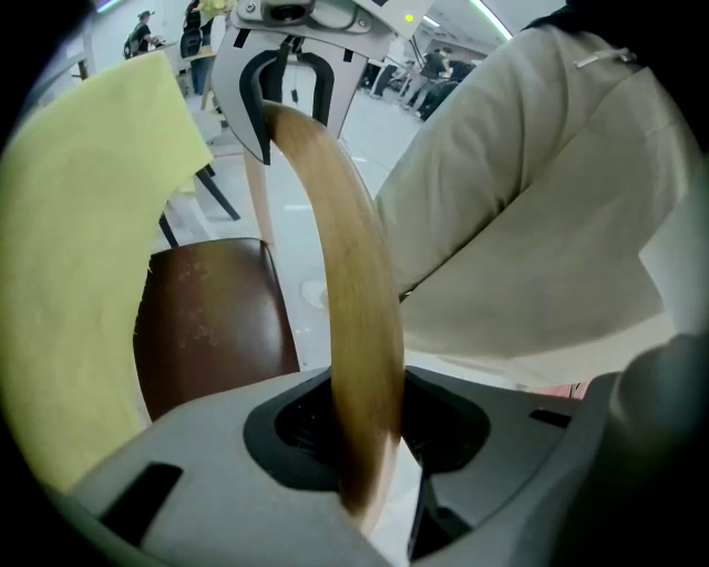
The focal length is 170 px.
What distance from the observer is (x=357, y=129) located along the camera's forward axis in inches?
58.46

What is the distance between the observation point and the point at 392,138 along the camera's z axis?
1640 mm

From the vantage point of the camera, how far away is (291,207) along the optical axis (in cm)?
91.7

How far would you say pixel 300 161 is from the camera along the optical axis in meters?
0.115

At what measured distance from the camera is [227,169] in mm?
815

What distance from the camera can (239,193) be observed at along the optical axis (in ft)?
2.645

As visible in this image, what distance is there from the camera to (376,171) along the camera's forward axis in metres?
1.306

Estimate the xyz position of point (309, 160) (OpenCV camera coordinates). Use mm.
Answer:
(-41, -99, 113)

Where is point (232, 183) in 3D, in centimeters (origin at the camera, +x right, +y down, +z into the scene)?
(-80.3, -63.1, 80.4)

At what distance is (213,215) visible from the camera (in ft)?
2.345

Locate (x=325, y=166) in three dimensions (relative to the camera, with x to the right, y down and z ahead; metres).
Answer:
(-0.027, -0.089, 0.110)

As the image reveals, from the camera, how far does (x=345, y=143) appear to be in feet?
4.311
